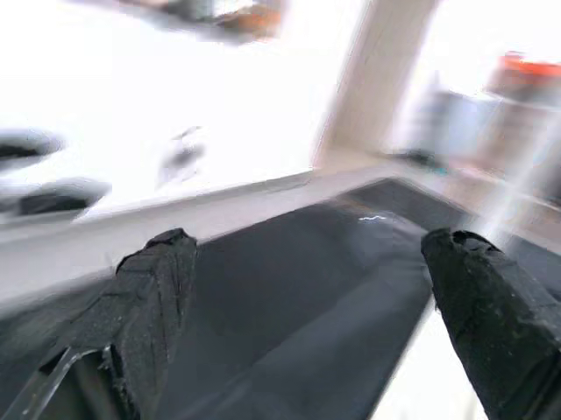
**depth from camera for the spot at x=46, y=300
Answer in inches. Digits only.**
10.6

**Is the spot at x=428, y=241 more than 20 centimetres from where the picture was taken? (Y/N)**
N

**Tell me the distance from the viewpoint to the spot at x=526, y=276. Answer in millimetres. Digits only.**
72

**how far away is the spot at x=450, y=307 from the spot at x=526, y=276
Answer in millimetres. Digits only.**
19

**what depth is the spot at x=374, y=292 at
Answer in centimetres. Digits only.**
37.9

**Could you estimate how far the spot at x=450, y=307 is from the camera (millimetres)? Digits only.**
85

